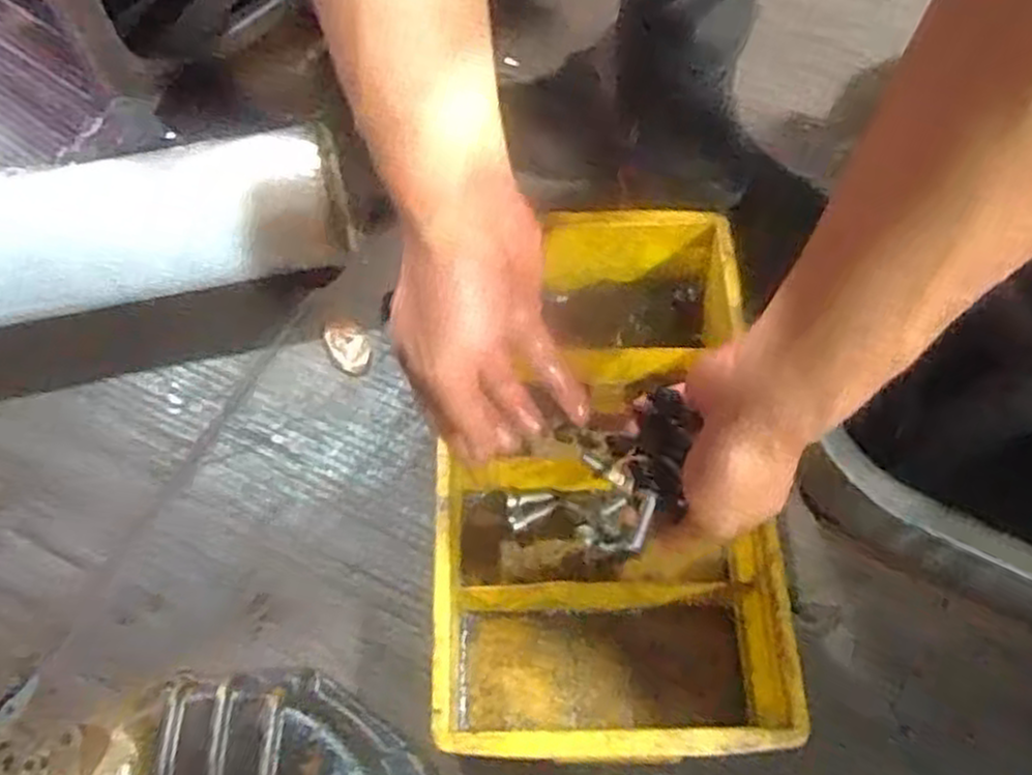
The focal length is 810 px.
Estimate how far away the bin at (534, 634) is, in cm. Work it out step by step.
Opposite edges: (619, 211), (619, 762)
Real span ~ 36.3 cm
Span in the image = 762 - 211 = 551 px
Distance from the camera = focal length * real span / span in the image = 810 * 36.3 / 551 = 53.4 cm
